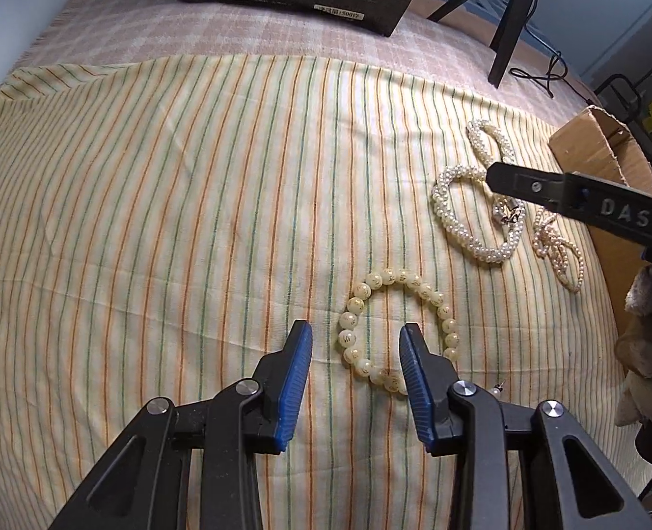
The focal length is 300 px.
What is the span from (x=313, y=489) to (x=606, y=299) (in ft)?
0.89

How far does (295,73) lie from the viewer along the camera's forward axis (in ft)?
0.57

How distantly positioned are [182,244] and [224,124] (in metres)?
0.07

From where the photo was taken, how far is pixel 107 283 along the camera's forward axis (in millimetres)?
111

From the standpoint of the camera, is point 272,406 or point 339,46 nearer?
point 272,406

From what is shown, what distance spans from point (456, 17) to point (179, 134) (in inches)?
16.42

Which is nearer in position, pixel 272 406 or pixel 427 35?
pixel 272 406

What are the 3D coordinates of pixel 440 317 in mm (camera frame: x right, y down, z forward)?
(56, 27, 142)

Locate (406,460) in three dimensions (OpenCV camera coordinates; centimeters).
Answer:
(3.5, 9.3, 11.7)

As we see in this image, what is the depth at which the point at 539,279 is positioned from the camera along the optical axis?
6.44 inches

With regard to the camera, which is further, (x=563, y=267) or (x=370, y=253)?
(x=563, y=267)

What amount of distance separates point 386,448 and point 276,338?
0.07 metres

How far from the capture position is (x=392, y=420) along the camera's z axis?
123 mm

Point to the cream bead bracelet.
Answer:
(398, 329)

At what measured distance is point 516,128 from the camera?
0.21m

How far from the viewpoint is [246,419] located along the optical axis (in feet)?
0.23

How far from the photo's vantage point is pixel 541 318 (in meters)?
0.15

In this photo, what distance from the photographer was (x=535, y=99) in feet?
0.85
